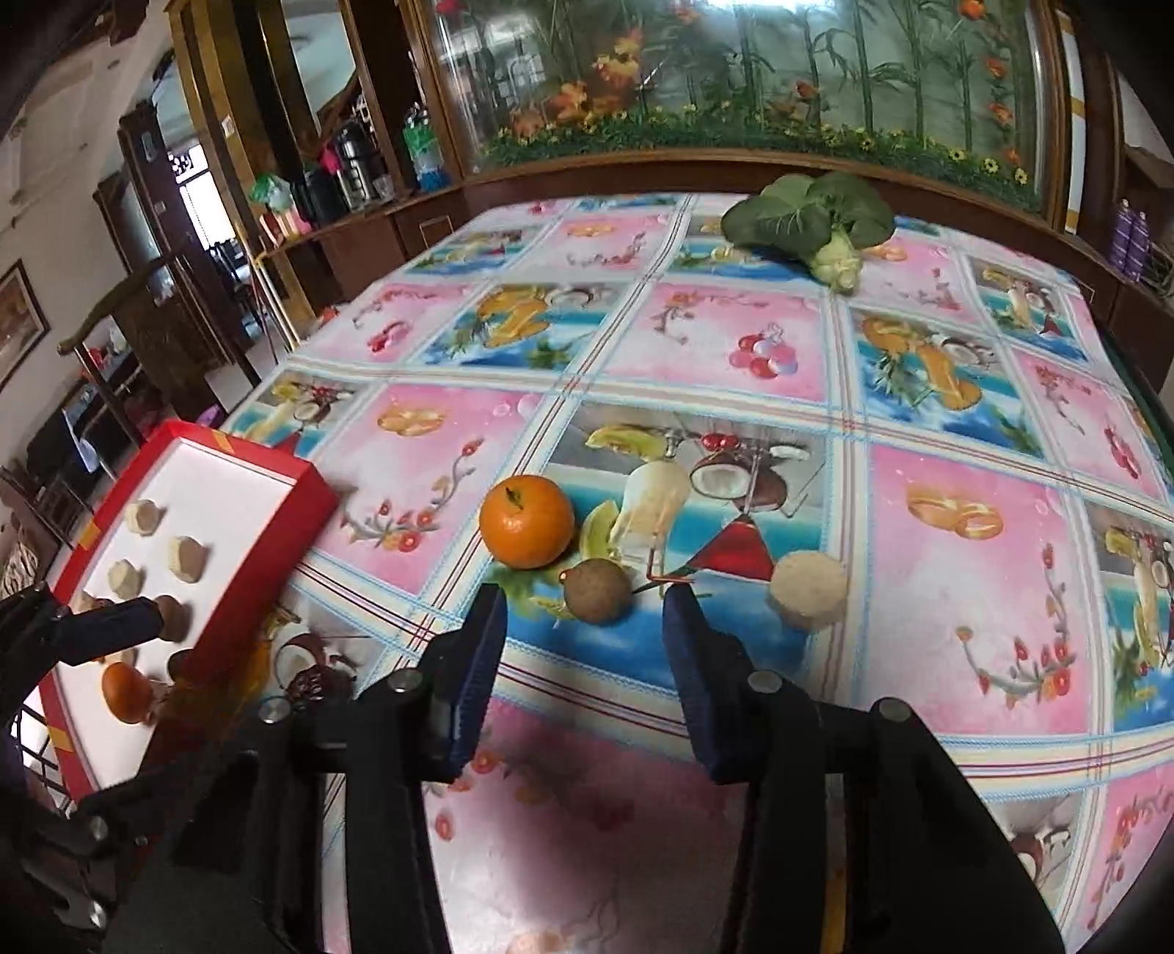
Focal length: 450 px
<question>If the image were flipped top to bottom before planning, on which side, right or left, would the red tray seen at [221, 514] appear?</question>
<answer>left</answer>
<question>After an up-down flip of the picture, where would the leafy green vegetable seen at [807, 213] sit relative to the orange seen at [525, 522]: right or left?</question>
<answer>right</answer>
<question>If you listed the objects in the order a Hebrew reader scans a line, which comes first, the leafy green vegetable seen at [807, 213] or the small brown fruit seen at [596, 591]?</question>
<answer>the leafy green vegetable</answer>
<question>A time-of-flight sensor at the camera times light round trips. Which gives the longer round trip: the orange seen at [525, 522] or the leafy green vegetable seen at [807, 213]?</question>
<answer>the leafy green vegetable</answer>
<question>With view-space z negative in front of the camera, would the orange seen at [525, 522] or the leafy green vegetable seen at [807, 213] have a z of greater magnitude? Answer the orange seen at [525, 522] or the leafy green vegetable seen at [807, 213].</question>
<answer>the leafy green vegetable</answer>
